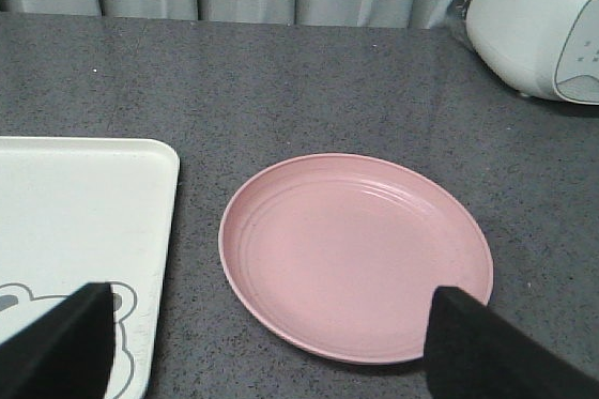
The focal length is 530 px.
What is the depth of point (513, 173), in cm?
50.4
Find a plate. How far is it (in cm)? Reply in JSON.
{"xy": [338, 244], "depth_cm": 41.6}
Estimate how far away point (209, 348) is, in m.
0.35
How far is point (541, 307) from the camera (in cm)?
39.1
